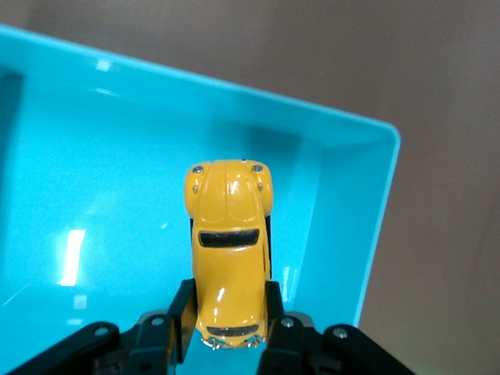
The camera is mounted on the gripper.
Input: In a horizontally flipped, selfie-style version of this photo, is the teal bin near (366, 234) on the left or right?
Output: Left
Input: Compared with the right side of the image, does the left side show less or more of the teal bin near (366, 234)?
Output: Less
